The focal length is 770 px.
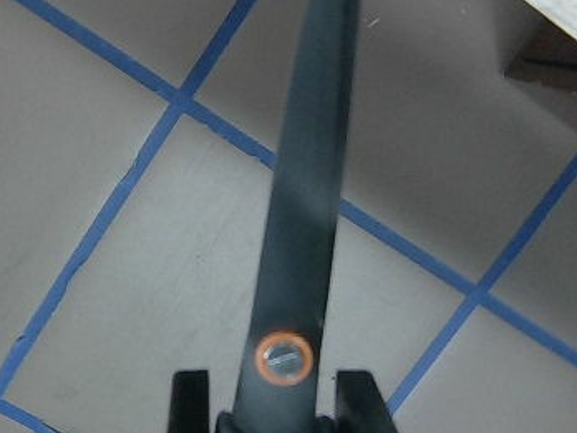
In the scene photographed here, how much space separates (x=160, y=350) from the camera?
1.648ft

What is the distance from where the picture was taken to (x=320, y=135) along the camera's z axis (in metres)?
0.14

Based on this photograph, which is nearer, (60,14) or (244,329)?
(60,14)

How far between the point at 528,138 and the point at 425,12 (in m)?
0.11

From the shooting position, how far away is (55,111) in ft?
1.49

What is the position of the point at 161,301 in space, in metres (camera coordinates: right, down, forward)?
(-0.082, 0.055, 0.494)

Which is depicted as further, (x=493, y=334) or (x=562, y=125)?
(x=493, y=334)

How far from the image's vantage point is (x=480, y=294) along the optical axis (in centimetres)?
52.9

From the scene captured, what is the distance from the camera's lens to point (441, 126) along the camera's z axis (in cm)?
49.5

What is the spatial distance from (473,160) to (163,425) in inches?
10.59

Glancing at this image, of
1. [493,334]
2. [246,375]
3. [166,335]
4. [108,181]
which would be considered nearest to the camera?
[246,375]

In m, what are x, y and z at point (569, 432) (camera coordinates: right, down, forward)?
(0.197, 0.152, 0.567)

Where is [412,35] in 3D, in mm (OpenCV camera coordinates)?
(75, -111, 477)

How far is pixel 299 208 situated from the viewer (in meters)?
0.14

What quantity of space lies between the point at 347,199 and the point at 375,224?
0.03 meters

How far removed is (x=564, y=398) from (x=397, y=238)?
6.83 inches

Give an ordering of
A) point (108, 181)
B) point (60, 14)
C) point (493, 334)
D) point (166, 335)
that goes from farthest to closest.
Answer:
point (493, 334) → point (166, 335) → point (108, 181) → point (60, 14)

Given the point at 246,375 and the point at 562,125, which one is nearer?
the point at 246,375

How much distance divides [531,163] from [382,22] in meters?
0.14

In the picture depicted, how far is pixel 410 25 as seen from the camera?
0.48 metres

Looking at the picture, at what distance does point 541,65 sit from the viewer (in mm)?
481

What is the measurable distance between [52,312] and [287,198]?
1.251 ft

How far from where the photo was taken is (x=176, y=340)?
503 mm
